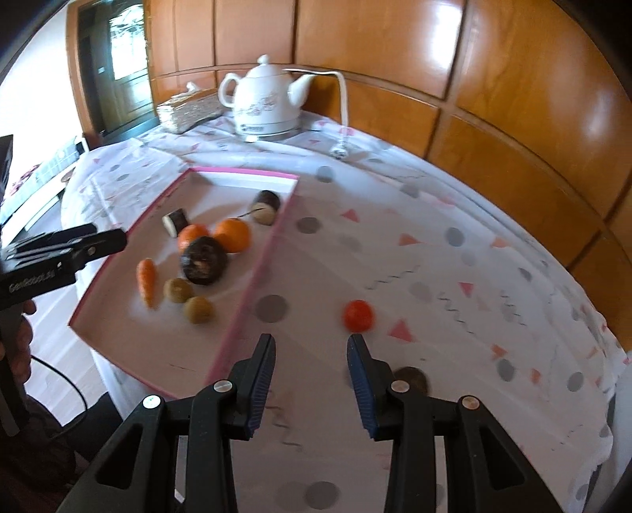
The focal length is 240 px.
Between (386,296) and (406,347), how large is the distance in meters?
0.059

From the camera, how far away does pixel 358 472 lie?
143 millimetres

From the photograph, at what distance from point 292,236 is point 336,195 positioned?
107 mm

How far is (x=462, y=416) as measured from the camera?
0.058 metres

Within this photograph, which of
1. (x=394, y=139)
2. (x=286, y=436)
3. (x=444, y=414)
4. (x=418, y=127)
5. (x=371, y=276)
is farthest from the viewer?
(x=394, y=139)

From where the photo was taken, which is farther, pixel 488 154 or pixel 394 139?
pixel 394 139

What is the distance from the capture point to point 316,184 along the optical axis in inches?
13.69

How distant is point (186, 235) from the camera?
0.746 feet

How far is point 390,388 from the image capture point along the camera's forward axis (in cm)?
7.5

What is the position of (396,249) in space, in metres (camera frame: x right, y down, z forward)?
(0.107, -0.033, 0.288)

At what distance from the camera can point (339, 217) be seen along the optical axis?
1.015 ft

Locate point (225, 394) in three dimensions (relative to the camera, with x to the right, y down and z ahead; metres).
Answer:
(-0.029, 0.040, 0.072)

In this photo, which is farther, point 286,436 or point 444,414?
point 286,436

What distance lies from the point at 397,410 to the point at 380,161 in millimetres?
450

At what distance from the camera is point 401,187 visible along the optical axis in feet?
1.088

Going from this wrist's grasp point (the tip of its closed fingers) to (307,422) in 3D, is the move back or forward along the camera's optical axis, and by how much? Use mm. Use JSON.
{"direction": "forward", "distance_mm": 39}

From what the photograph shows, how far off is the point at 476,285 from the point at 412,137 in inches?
12.15

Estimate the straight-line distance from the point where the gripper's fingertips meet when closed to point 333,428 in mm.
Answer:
95

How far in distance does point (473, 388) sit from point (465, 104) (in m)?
0.430

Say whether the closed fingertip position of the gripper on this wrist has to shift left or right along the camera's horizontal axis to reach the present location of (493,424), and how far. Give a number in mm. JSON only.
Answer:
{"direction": "right", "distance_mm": 58}

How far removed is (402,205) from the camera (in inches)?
12.96

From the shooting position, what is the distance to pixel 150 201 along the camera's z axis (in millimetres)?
321

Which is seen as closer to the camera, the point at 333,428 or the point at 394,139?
the point at 333,428

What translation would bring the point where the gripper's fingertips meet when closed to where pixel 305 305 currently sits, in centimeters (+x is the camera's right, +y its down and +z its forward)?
(-0.6, -0.8, 10.2)

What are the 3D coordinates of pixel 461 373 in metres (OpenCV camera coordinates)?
(0.154, 0.099, 0.199)

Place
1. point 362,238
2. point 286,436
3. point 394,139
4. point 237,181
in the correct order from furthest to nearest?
point 394,139
point 237,181
point 362,238
point 286,436

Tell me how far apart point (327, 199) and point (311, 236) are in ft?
0.256
